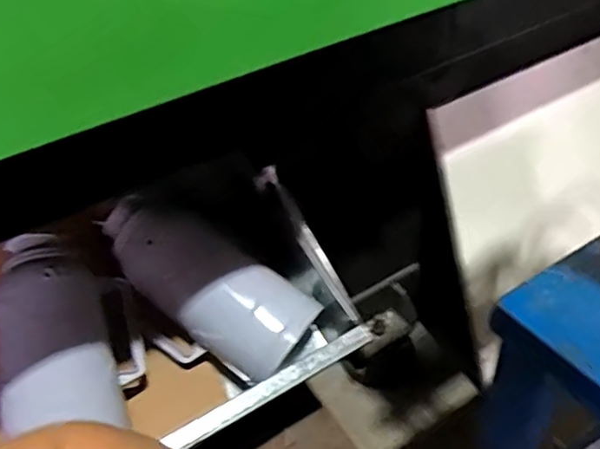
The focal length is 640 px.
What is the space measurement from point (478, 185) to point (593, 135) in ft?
0.951

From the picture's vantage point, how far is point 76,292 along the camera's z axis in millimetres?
930

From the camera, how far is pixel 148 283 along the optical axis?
1011 millimetres

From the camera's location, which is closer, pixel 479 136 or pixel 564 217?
pixel 479 136

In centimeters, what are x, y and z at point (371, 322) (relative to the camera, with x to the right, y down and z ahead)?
(14.6, 20.1, 132.5)

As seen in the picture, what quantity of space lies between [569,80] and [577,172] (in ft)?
0.612

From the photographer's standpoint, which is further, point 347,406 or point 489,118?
point 347,406

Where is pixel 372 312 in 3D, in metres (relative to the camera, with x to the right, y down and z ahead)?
(0.150, 0.182, 1.327)

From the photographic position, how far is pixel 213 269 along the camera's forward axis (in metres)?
1.025

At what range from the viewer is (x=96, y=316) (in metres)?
0.957

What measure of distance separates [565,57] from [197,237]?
0.764m

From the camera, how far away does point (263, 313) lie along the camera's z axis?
0.945 m

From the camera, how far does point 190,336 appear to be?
97.1cm

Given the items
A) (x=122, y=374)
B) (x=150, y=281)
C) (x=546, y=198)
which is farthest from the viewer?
(x=546, y=198)

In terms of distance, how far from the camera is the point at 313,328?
1109 millimetres

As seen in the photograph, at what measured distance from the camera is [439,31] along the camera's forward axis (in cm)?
78.8

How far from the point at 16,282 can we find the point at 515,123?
0.875 meters

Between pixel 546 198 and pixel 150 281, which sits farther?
pixel 546 198

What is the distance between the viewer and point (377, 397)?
4.292 ft

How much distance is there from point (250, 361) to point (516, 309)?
47.7 cm

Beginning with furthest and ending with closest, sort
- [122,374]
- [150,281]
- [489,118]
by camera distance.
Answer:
[489,118] → [150,281] → [122,374]

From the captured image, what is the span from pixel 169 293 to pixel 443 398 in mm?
604

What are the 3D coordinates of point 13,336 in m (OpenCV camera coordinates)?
(-0.406, 0.159, 0.915)
